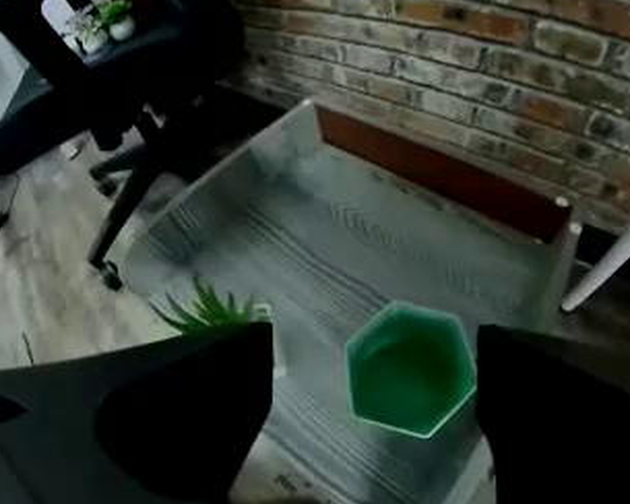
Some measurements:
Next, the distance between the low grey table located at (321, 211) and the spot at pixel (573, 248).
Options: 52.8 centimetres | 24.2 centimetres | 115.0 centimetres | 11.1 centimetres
24.2 centimetres
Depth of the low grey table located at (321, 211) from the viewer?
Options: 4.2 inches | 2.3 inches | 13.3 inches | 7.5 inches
13.3 inches
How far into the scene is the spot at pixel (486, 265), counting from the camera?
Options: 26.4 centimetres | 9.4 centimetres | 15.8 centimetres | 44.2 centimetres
26.4 centimetres
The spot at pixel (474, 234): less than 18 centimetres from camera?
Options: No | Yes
No
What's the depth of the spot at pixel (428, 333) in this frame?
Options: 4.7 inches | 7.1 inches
7.1 inches
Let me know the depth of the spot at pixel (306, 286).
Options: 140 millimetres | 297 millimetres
297 millimetres
